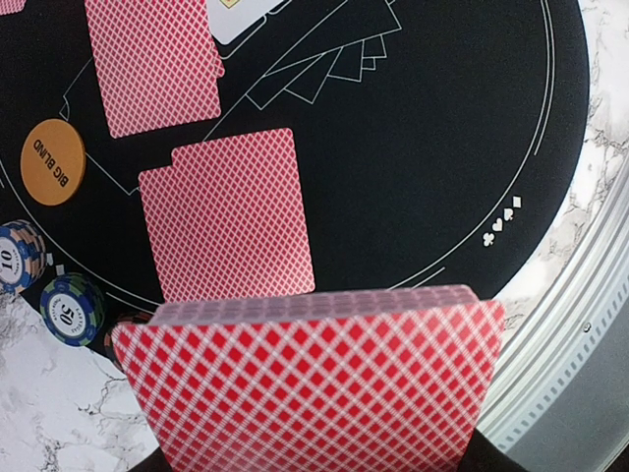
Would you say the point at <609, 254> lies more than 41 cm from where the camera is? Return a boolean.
false
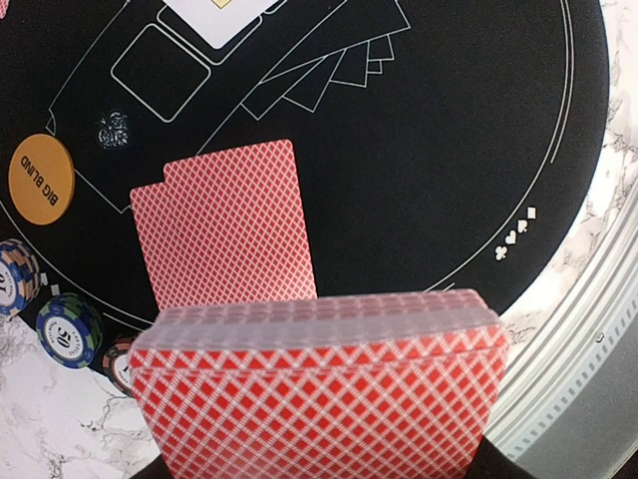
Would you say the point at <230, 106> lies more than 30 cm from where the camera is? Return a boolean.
false
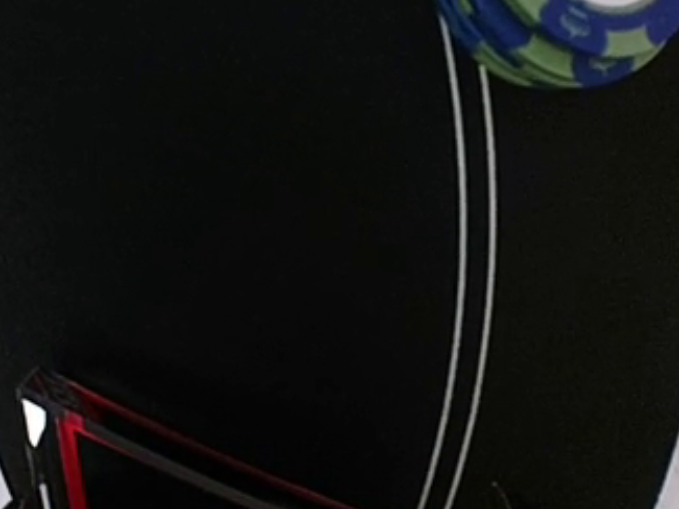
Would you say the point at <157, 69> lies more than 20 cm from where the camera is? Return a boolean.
false
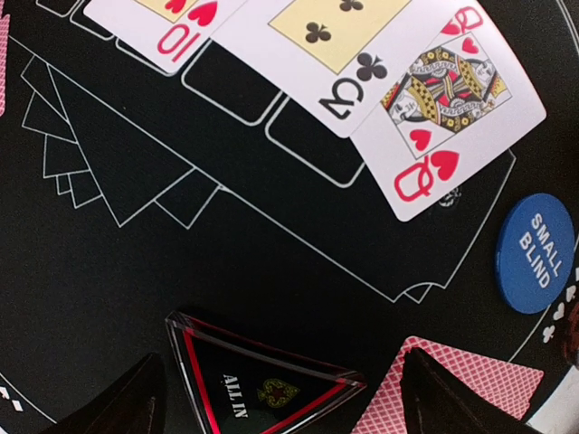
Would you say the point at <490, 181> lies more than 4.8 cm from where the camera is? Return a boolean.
true
